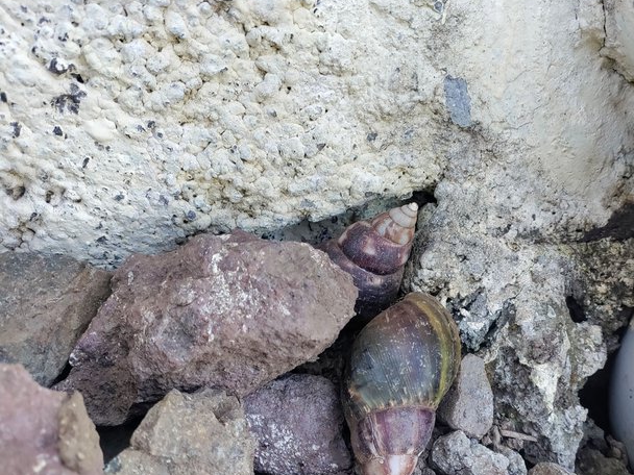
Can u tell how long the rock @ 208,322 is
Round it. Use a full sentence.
The longest side of the rock @ 208,322 is approximately 4 inches.
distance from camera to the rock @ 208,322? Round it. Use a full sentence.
From the lens, the rock @ 208,322 is about 12 inches away.
